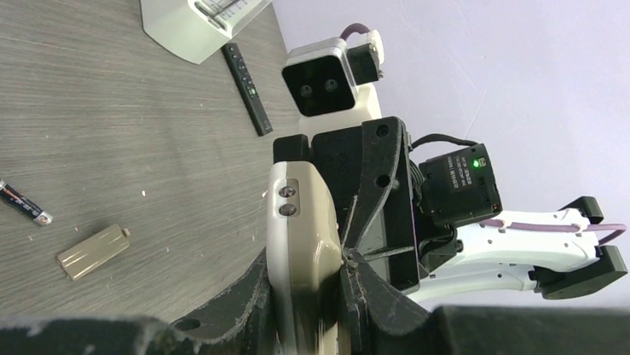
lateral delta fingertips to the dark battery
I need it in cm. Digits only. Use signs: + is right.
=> -21.6
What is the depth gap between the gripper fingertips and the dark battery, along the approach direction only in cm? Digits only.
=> 8.9
